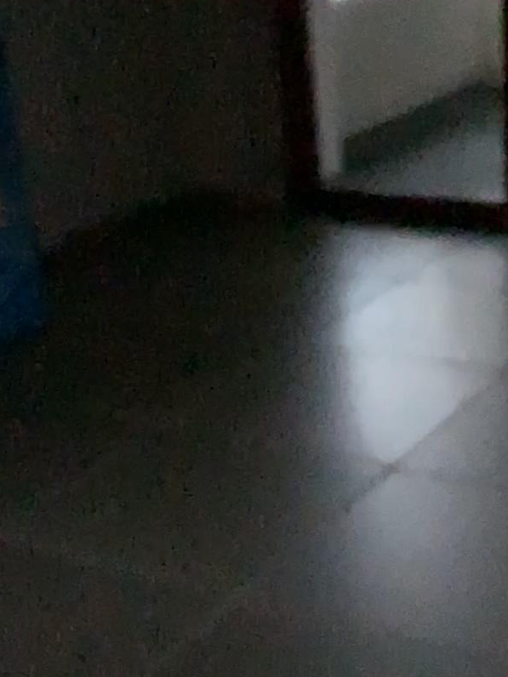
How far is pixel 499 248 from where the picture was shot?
4966 millimetres

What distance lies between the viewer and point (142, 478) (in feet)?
11.4

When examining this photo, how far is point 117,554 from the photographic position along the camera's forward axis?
3129 mm

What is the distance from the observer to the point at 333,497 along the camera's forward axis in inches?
129

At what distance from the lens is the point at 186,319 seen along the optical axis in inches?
180

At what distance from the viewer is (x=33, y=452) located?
3708 millimetres

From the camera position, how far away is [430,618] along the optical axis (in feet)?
8.95

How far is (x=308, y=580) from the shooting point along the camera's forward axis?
2.93m
